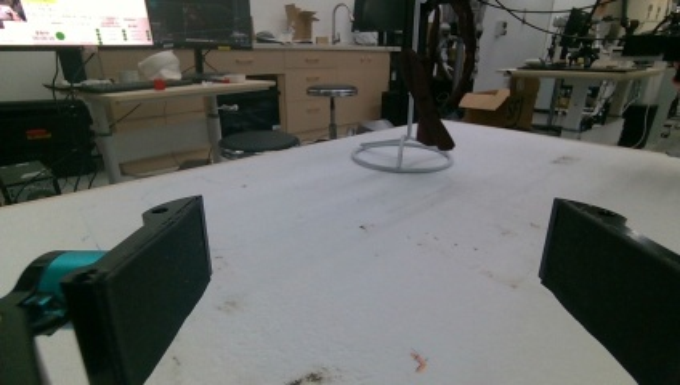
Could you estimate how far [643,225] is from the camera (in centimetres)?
29.7

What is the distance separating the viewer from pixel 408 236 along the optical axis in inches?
10.90

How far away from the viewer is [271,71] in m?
2.703

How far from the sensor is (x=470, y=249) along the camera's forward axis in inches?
10.23

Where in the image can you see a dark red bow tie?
[422, 89]

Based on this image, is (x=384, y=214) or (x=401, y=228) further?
(x=384, y=214)

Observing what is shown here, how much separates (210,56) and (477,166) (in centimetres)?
237.5

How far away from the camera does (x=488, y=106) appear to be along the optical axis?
7.118 feet

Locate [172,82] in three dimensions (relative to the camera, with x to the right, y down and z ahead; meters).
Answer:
(-0.744, -0.487, 1.535)

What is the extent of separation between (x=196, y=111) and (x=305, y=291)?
2428 mm

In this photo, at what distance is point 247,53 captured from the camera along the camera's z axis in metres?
2.537

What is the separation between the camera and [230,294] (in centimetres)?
21.2

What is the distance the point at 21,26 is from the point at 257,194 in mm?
1513

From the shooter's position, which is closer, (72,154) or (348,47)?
(72,154)

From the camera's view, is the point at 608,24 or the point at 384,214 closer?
the point at 384,214

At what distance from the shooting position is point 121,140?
1681mm

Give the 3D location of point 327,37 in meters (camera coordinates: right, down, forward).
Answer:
(-0.113, -1.422, 3.191)

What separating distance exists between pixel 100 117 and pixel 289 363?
1794 mm
